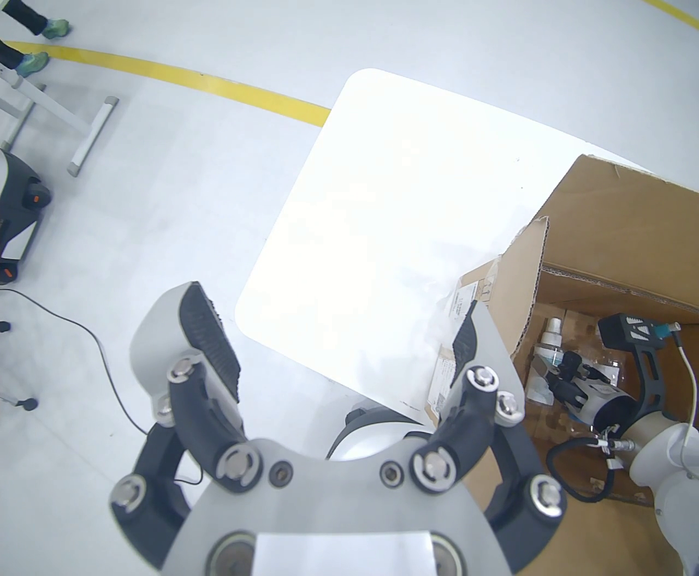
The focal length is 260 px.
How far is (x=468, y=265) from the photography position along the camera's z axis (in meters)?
0.46

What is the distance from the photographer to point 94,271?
1.19 meters

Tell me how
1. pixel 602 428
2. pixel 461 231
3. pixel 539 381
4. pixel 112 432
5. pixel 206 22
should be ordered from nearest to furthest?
pixel 602 428
pixel 539 381
pixel 461 231
pixel 112 432
pixel 206 22

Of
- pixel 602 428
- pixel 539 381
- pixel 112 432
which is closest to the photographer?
pixel 602 428

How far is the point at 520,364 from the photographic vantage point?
42.2 cm

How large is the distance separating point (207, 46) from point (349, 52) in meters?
0.76

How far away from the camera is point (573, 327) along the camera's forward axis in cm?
41.8

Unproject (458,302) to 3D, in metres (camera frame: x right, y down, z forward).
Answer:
(0.193, 0.020, 0.424)

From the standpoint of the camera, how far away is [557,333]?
39.7 centimetres

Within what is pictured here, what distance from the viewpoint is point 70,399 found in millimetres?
1134

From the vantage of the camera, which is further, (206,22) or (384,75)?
(206,22)

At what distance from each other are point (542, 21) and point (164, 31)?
199.2 centimetres

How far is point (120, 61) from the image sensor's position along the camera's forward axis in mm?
1325

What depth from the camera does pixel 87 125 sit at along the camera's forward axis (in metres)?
1.21

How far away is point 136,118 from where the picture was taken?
4.157 feet

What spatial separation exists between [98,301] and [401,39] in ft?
6.24

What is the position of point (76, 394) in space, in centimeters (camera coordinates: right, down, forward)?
(-123.7, 48.8, 113.4)

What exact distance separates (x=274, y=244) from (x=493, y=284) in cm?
36.8

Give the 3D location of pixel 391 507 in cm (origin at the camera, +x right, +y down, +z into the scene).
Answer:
(1.1, 4.5, 5.3)

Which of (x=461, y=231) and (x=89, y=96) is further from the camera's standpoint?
(x=89, y=96)

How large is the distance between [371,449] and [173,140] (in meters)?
1.57

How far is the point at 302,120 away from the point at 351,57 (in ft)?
1.30

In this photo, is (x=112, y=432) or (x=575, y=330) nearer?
(x=575, y=330)
